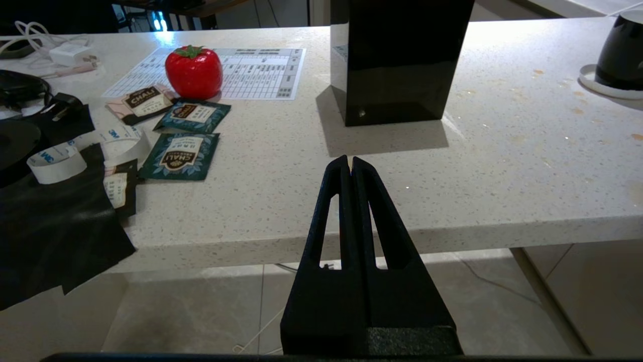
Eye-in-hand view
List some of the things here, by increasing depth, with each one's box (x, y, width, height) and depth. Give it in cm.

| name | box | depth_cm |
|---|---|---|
| black plastic sheet | [0, 107, 135, 203] | 30.0 |
| white tape roll | [27, 125, 123, 60] | 35.0 |
| black box | [331, 0, 143, 126] | 37.2 |
| green tea packet | [139, 133, 81, 47] | 37.4 |
| green tea packet | [154, 99, 77, 35] | 43.4 |
| red tomato | [165, 45, 58, 55] | 44.9 |
| brown tea packet | [106, 83, 73, 43] | 46.4 |
| white tape roll | [579, 64, 64, 36] | 51.6 |
| white power adapter | [49, 42, 47, 25] | 57.6 |

